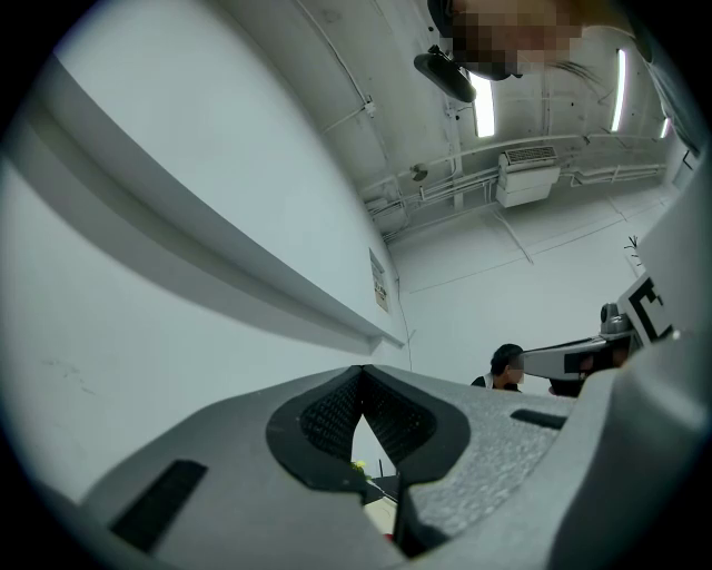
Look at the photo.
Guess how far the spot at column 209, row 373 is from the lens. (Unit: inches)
12.2 in.

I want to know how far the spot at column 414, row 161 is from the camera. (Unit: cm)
178.2 cm.

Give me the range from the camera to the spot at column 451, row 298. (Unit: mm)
1883 mm.

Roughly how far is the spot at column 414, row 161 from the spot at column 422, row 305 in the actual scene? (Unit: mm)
1818 mm.

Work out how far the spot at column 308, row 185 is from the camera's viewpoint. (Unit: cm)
74.8 cm.

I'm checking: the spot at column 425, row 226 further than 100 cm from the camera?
Yes.

